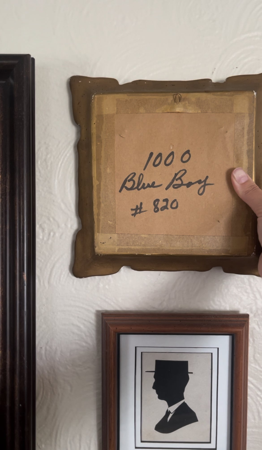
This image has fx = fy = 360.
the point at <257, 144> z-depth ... 328 millimeters
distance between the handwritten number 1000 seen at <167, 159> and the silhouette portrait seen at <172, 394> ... 219 millimeters
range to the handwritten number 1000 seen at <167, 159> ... 329 millimeters
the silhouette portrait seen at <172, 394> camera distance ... 335 millimeters
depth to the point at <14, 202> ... 328 millimeters
